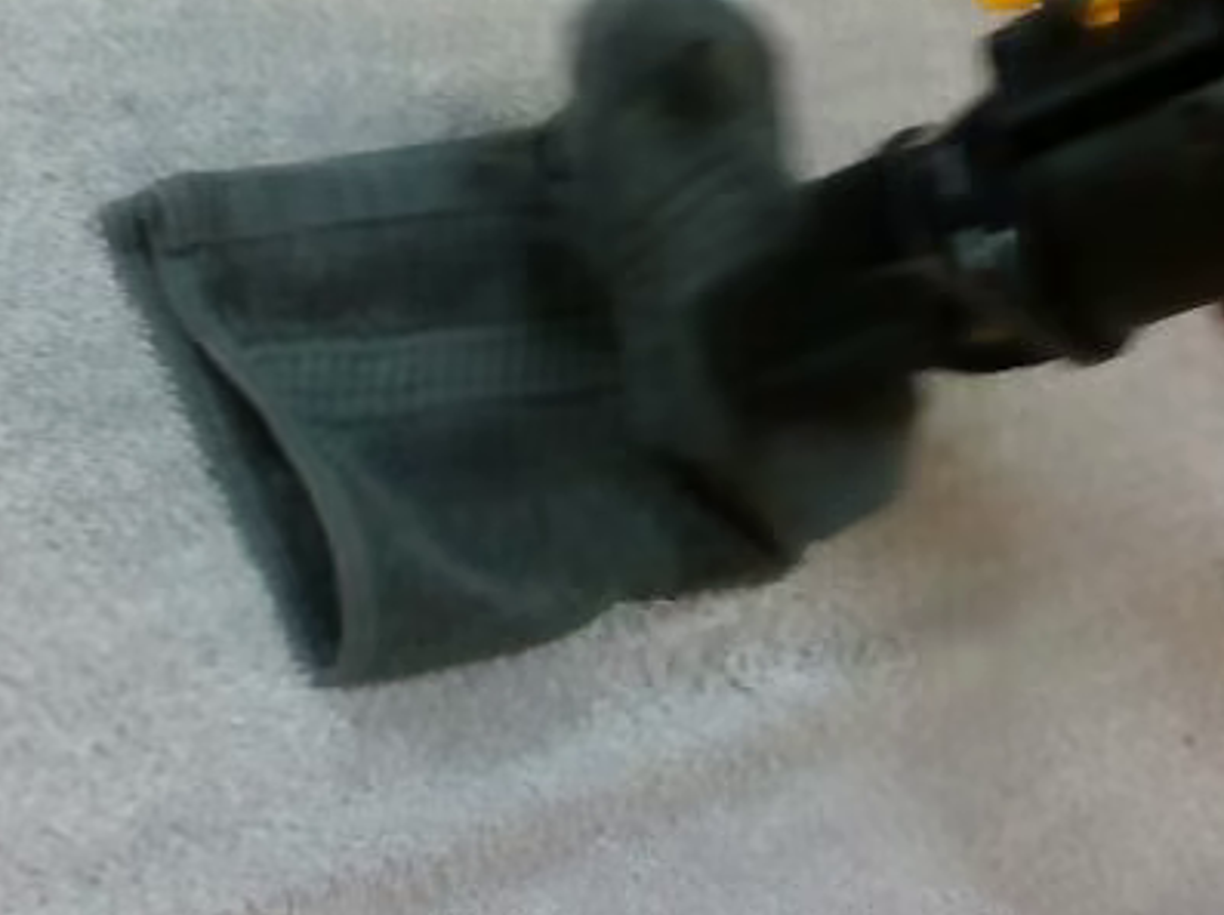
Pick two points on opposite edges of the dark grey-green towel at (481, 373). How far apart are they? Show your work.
Real size ≈ 13.0 cm
Edges: (227, 483), (785, 243)
Size in pixels = √((785 − 227)² + (483 − 243)²) = 607 px
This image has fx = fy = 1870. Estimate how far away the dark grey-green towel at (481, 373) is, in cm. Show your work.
Depth = focal length × real size / size in pixels = 1870 × 13.0 / 607 = 40.0 cm
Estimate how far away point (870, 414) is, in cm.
42.7
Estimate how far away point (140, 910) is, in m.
0.35
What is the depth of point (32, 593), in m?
0.36
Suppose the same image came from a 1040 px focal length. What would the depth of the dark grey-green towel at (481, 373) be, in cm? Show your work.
Depth = focal length × real size / size in pixels = 1040 × 13.0 / 607 = 22.3 cm
